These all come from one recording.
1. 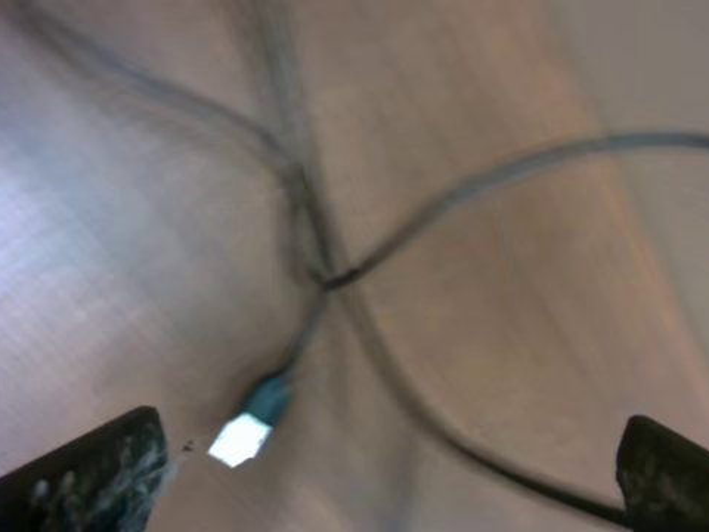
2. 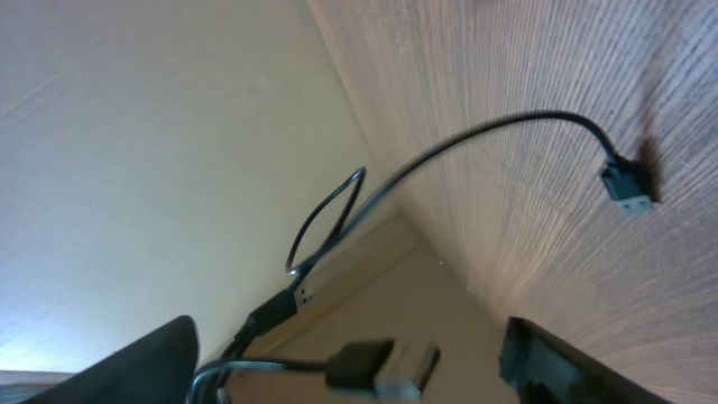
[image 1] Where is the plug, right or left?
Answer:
left
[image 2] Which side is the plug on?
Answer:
right
